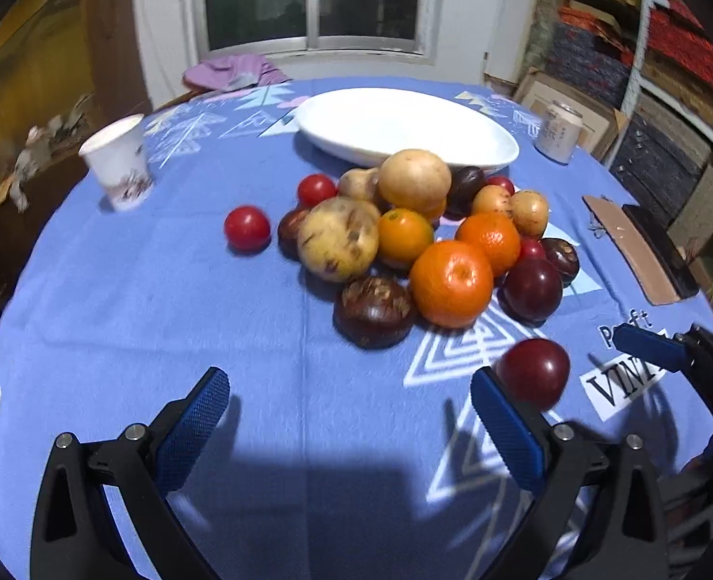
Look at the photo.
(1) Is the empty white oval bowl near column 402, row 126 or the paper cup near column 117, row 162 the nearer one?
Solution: That would be the paper cup.
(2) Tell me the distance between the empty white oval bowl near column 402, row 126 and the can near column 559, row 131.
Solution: I'd say 24.0 centimetres.
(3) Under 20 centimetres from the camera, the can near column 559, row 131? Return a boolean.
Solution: False
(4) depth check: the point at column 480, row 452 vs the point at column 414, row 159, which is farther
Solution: The point at column 414, row 159 is more distant.
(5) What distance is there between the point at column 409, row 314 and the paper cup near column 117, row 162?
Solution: They're about 28.3 centimetres apart.
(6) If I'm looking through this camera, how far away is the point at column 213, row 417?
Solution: Somewhere near 9.2 centimetres.
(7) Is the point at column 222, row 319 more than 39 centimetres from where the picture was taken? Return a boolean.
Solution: False
